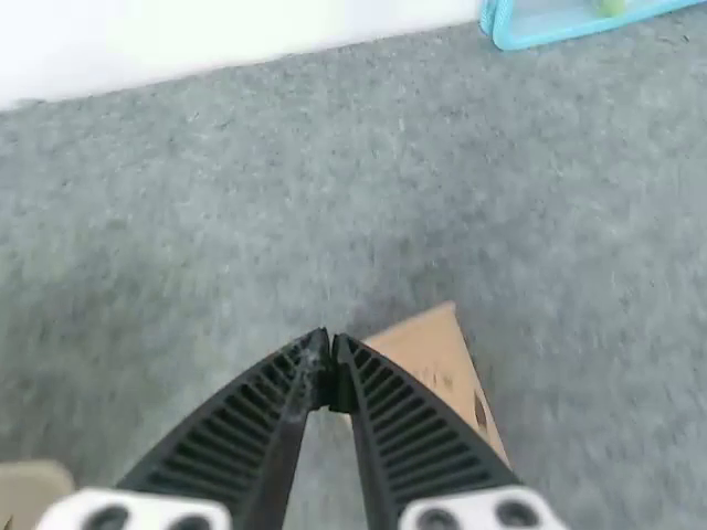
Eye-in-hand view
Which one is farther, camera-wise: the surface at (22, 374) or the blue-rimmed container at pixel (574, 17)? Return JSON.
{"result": "blue-rimmed container at pixel (574, 17)"}
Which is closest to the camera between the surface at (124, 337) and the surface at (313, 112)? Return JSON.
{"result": "surface at (124, 337)"}
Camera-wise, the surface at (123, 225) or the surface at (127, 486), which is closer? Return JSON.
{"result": "surface at (127, 486)"}
